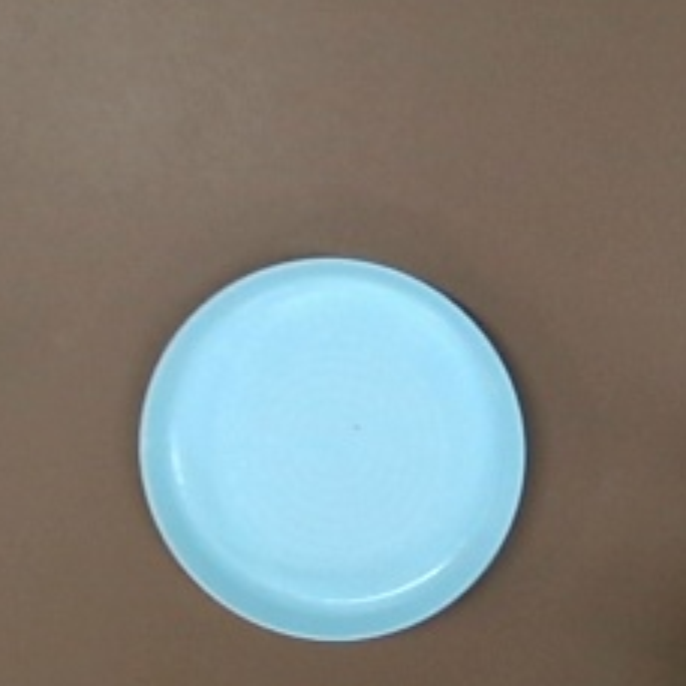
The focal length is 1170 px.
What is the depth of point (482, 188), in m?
0.56
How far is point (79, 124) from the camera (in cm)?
57.2
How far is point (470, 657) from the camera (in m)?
0.58
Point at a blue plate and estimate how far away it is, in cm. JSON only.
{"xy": [329, 443], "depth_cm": 57.0}
